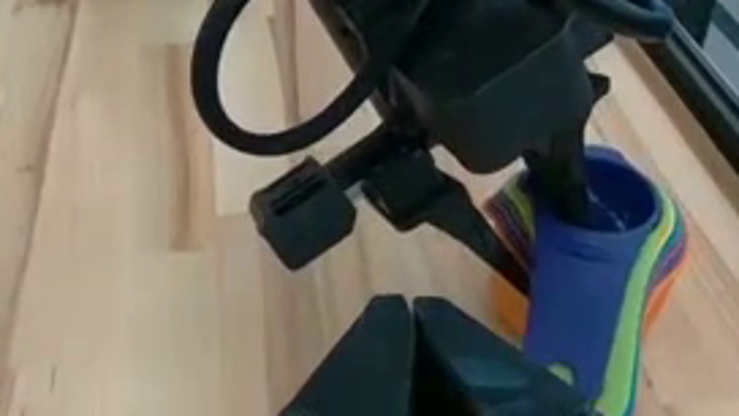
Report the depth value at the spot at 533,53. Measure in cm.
26.6 cm

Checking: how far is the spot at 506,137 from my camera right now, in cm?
27.7 cm

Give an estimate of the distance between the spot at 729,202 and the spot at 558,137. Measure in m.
0.197 m

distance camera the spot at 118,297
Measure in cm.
41.2 cm

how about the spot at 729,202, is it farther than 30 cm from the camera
yep

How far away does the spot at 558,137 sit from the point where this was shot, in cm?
33.9 cm

